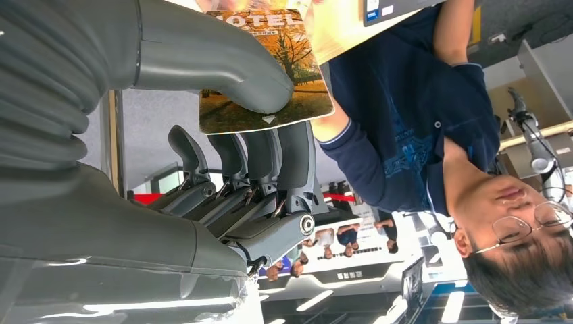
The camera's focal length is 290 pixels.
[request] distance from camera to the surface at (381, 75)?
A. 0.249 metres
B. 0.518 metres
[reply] B
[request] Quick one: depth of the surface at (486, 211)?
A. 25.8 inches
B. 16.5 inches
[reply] B
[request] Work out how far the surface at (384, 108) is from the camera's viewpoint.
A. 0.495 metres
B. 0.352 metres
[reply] A
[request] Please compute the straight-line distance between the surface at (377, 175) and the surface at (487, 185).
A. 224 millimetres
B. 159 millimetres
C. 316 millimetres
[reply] B
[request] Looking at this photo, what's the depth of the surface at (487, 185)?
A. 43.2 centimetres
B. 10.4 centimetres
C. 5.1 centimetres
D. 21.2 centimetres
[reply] A
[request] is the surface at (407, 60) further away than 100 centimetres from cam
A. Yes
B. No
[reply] B
